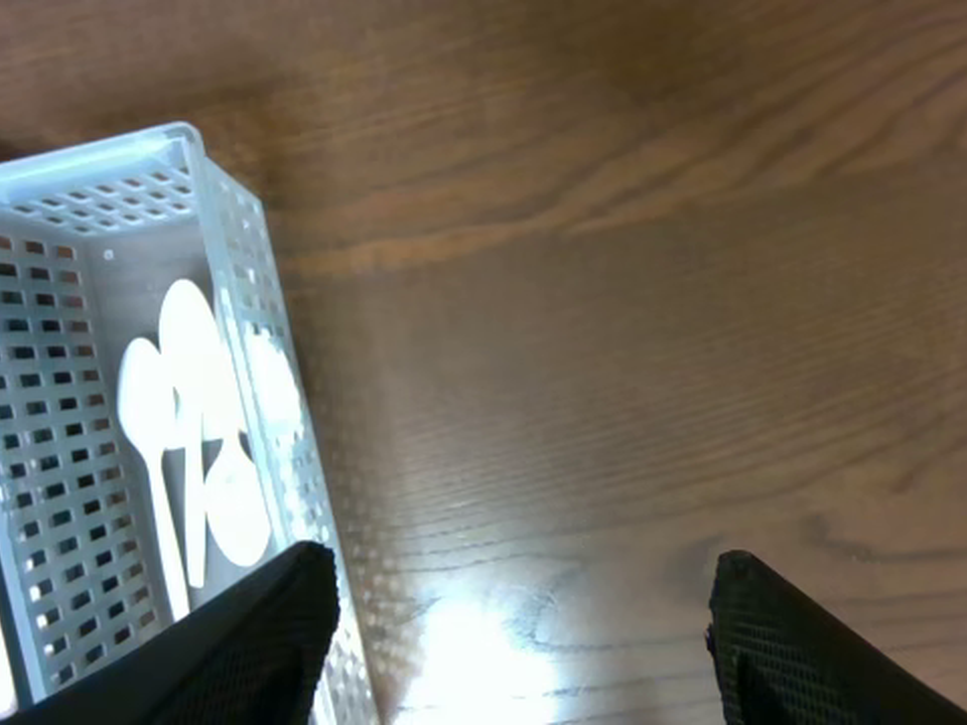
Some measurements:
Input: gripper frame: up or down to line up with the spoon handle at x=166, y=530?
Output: down
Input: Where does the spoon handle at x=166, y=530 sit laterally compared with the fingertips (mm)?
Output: 197 mm left
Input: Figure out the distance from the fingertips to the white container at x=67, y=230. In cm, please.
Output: 35.6 cm
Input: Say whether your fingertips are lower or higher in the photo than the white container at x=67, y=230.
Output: lower
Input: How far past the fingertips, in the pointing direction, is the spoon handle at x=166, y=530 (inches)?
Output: 8.4 in
